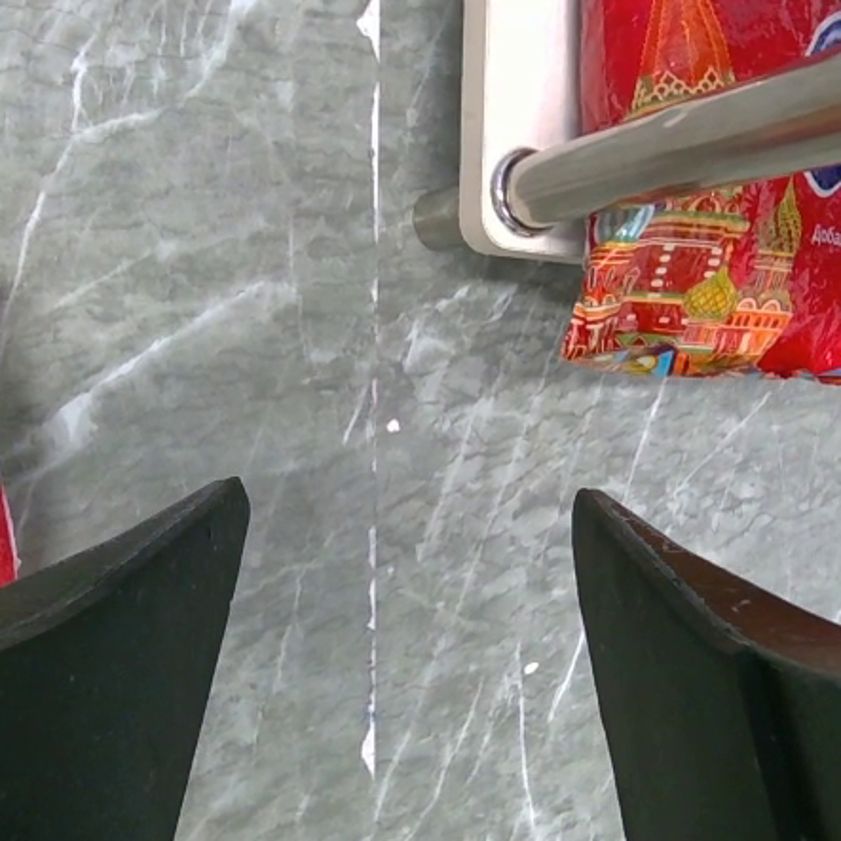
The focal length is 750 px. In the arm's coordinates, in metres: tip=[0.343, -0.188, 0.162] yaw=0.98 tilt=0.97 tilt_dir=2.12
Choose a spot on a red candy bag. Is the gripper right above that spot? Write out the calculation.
Red candy bag: at (803, 274)
Going straight down, the gripper lands at: (212, 446)
Error right in the picture ~ 0.188 m
Error up in the picture ~ 0.067 m
Picture right, in the arm's axes = (cos(yaw), sin(yaw)) = (cos(0.98), sin(0.98)) = (0.557, 0.830)
Picture up, in the arm's axes = (-sin(yaw), cos(yaw)) = (-0.830, 0.557)
Move = error right * picture right + error up * picture up = 0.188 * (0.557, 0.830) + 0.067 * (-0.830, 0.557) = (0.049, 0.193) m
Goal = tip + move = (0.343, -0.188) + (0.049, 0.193) = (0.392, 0.005) m
Length of the move = sqrt(0.049**2 + 0.193**2) = 0.199 m
Lined up (within 0.02 m)? 0.199 >= 0.02, so no
